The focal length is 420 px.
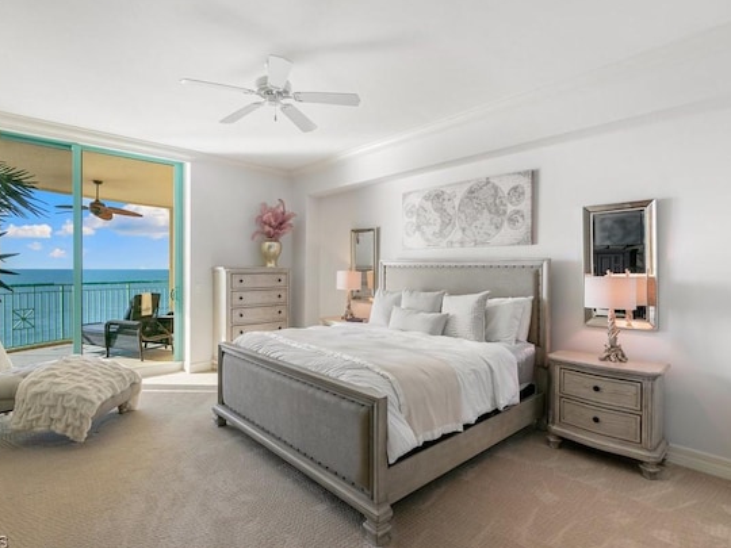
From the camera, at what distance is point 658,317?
10.1 feet

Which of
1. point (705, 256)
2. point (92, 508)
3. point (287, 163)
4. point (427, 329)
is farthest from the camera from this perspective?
point (287, 163)

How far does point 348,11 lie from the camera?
90.7 inches

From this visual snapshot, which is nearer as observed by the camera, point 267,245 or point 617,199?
point 617,199

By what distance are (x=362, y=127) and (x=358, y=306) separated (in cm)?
220

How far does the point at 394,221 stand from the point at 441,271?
3.36 ft

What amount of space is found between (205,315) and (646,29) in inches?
201

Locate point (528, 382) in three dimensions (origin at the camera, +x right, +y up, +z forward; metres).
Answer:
(1.33, -0.89, 3.48)

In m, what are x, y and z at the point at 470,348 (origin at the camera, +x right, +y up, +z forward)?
(0.77, -0.55, 3.10)

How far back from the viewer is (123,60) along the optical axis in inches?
109

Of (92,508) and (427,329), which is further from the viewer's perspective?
(427,329)

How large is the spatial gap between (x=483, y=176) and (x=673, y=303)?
6.17ft

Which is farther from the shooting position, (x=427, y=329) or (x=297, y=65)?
(x=427, y=329)

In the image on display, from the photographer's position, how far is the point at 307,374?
256cm

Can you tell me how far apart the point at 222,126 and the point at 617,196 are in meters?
3.61

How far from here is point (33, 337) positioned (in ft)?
15.3

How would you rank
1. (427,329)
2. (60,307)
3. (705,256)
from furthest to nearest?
(60,307) > (427,329) > (705,256)

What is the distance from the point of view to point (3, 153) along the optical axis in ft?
13.3

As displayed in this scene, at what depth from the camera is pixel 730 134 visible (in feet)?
9.21

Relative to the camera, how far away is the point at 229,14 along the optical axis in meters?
2.30

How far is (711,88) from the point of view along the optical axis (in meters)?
2.66

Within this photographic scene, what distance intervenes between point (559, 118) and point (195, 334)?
4640 millimetres

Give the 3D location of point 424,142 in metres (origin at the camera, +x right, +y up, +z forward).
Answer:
(0.60, 1.35, 4.27)
